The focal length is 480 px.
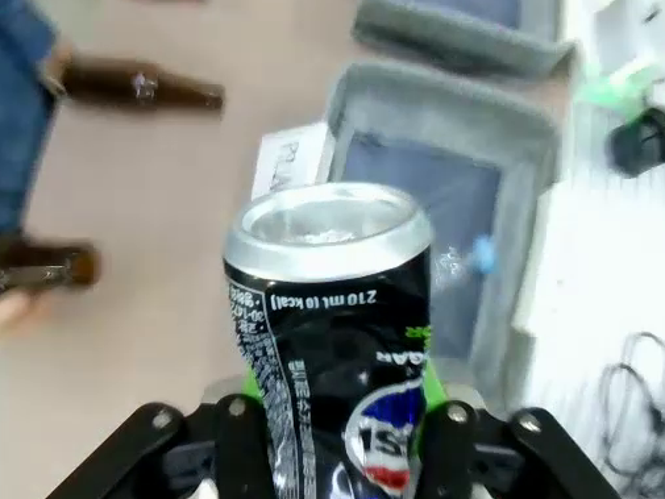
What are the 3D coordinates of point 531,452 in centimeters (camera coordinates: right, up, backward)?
(4.5, -4.5, -9.4)

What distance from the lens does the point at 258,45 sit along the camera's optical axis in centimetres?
52.6

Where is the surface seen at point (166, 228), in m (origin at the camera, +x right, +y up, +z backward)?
(-0.173, 0.022, -0.478)

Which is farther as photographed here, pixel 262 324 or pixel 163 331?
pixel 163 331

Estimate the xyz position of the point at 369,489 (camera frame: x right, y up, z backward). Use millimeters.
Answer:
(10, -61, -111)

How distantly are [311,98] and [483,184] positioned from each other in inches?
8.47

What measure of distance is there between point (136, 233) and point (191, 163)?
0.096 metres

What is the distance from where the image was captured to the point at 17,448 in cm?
41.5

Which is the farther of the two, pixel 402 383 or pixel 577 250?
pixel 577 250

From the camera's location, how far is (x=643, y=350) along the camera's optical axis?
51.9 cm

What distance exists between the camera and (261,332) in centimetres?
10.5

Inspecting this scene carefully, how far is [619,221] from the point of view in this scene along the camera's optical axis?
53.8cm

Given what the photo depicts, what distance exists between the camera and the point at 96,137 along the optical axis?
48.5 centimetres

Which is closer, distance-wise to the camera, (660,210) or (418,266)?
(418,266)

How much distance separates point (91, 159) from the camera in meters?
0.480

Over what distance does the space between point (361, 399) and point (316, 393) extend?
11mm

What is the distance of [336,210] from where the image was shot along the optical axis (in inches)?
4.76

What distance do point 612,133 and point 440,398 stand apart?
59.0 cm

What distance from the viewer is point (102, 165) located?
481 mm

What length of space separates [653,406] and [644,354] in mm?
74

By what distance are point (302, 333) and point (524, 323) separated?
438mm
